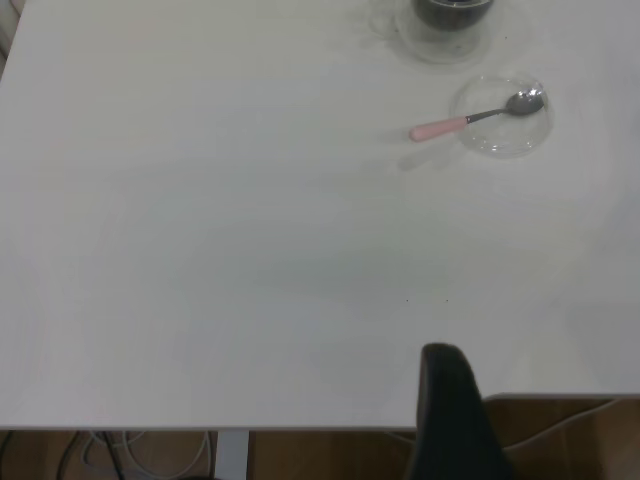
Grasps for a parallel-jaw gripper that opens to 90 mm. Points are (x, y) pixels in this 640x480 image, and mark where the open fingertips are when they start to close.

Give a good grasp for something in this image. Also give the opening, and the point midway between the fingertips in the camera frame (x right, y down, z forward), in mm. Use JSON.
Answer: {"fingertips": [[384, 134], [488, 148]], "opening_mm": 90, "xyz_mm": [95, -92, 533]}

